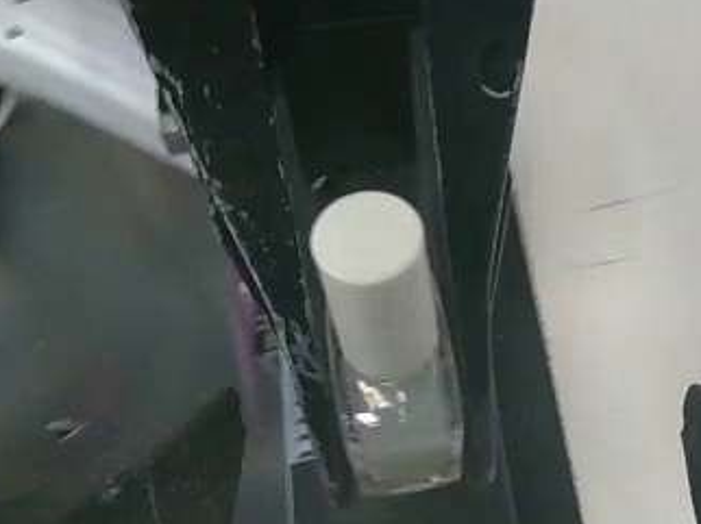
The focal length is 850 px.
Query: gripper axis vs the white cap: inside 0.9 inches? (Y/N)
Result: N.
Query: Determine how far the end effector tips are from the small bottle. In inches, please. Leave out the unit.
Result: 0.7
